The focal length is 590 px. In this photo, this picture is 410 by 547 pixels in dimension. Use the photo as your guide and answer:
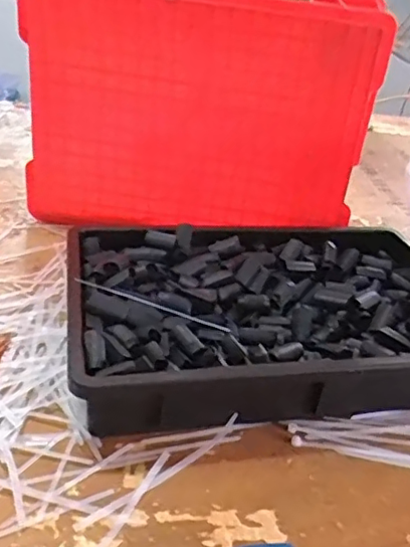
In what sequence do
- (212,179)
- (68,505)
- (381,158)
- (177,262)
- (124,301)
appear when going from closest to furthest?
(68,505) < (124,301) < (177,262) < (212,179) < (381,158)

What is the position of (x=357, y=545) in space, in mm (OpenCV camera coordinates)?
(98, 175, 387)

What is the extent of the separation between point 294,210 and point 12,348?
0.35 m

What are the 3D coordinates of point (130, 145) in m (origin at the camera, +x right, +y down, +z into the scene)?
(-0.087, -0.148, 0.682)

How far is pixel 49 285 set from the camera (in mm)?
607

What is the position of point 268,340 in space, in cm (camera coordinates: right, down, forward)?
(5.5, 5.7, 50.6)

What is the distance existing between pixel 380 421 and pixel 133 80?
0.43 metres

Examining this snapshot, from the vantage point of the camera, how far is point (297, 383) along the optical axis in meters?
0.45

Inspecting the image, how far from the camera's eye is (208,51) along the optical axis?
61.3cm

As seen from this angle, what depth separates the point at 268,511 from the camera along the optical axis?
0.40 metres

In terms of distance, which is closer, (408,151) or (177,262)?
(177,262)

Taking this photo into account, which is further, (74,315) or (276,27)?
(276,27)

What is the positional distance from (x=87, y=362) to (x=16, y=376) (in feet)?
0.31

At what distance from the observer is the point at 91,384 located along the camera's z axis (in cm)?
40.7

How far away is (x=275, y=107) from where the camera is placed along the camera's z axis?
24.77 inches

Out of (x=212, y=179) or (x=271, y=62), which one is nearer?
(x=271, y=62)

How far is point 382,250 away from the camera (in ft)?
2.12

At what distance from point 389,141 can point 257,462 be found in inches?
36.91

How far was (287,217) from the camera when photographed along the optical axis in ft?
2.30

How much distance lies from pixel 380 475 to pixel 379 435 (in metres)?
0.04

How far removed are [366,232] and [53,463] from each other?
408 mm

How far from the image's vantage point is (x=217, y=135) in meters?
0.66

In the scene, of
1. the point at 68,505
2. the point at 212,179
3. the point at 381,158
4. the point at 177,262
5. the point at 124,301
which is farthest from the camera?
the point at 381,158
